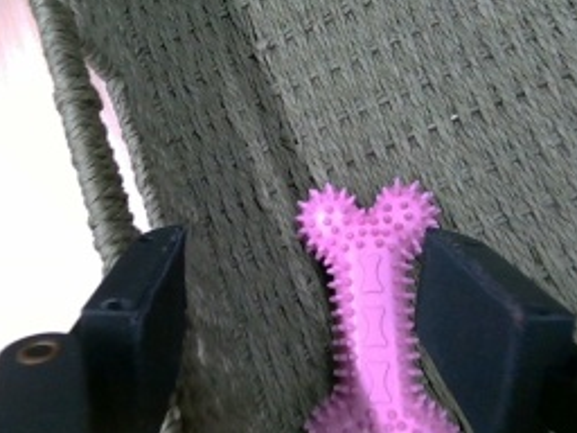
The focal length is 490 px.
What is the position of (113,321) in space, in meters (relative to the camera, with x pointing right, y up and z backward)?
(-0.025, -0.015, -0.068)

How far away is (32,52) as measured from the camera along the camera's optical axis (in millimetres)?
274

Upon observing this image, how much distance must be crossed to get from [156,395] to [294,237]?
155 millimetres

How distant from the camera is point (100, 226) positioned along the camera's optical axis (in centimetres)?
11.7

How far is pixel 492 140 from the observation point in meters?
0.229

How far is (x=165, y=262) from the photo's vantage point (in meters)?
0.085

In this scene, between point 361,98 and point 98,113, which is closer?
point 98,113

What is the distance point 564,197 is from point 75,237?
23.3cm

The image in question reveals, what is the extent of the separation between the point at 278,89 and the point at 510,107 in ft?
0.355

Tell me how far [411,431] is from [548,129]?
14.5cm

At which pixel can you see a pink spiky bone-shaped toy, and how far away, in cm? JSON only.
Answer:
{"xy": [375, 337], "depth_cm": 18.8}

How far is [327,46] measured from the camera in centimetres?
24.8

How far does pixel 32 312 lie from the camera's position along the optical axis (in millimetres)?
243

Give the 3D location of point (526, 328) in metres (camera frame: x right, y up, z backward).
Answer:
(0.033, -0.016, -0.071)

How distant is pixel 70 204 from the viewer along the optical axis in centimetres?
25.2

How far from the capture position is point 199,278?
22.0 centimetres

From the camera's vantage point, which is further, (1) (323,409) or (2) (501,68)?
(2) (501,68)

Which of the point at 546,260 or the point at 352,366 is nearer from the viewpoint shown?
the point at 352,366
